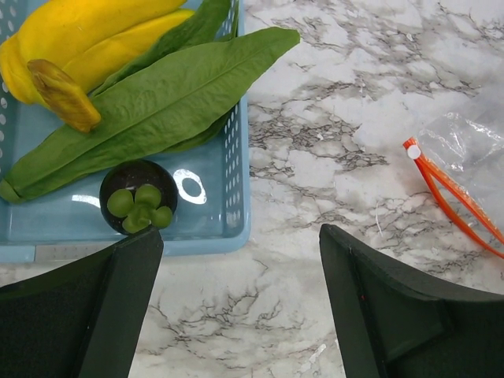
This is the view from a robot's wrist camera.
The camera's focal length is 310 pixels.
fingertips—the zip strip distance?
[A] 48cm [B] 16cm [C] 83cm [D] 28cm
D
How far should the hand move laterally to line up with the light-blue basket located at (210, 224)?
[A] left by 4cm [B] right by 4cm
A
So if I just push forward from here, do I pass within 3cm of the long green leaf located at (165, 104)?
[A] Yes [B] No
B
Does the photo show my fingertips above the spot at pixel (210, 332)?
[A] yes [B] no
A
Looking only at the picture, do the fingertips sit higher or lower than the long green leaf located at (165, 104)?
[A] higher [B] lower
B
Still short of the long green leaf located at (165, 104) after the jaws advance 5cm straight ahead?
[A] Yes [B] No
A
